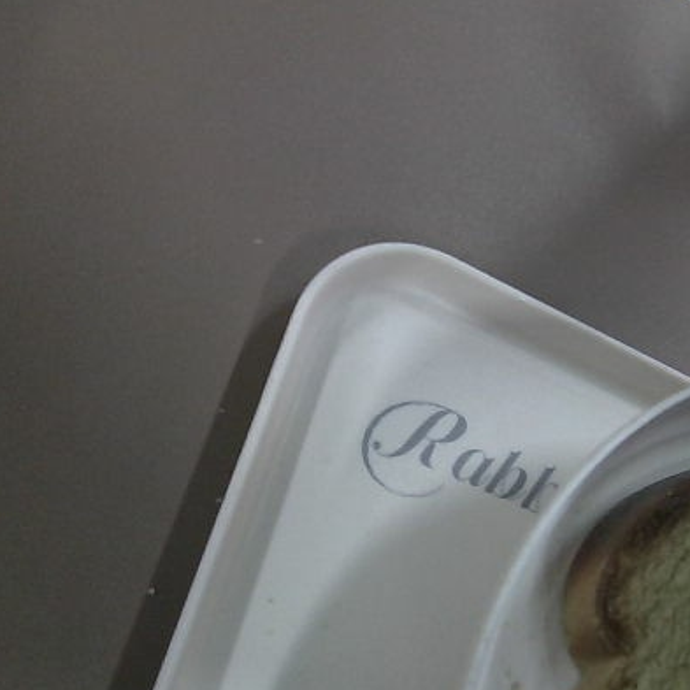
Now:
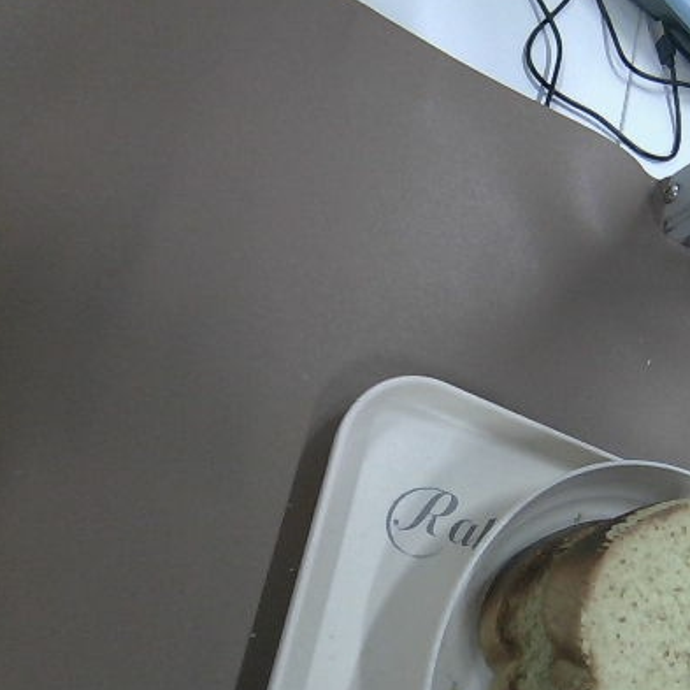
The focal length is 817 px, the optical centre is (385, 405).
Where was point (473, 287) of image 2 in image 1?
[495, 151]
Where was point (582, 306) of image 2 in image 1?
[641, 191]
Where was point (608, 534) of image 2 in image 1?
moved
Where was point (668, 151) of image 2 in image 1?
out of view
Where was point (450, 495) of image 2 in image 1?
[456, 415]
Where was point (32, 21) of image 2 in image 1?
out of view
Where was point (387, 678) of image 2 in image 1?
[353, 665]
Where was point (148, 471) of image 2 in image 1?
[9, 346]
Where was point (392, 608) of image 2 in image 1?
[365, 565]
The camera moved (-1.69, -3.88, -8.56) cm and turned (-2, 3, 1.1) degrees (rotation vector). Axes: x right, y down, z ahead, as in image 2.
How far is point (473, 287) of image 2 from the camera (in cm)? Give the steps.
Match in image 1: (495, 151)
Lens distortion: small
With the camera's turn undone = (495, 151) rotated by (2, -3, -1.1) degrees = (448, 119)
Disparity in y = 119 - 287 = -168 px
Pixels from centre = 119 - 405 = -286 px
Depth = (focal length * move down - pixels from centre * move ahead) / disparity = (817 * (-3.88) - (-286) * (-8.56)) / (-168) = (-3169.96 - 2448.16) / (-168) = -5618.12 / (-168) = 33.4 cm
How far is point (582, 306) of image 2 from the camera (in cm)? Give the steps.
Match in image 1: (641, 191)
Lens distortion: small
With the camera's turn undone = (641, 191) rotated by (2, -3, -1.1) degrees = (593, 159)
Disparity in y = 159 - 306 = -147 px
Pixels from centre = 159 - 405 = -246 px
Depth = (focal length * move down - pixels from centre * move ahead) / disparity = (817 * (-3.88) - (-246) * (-8.56)) / (-147) = (-3169.96 - 2105.76) / (-147) = -5275.72 / (-147) = 35.9 cm
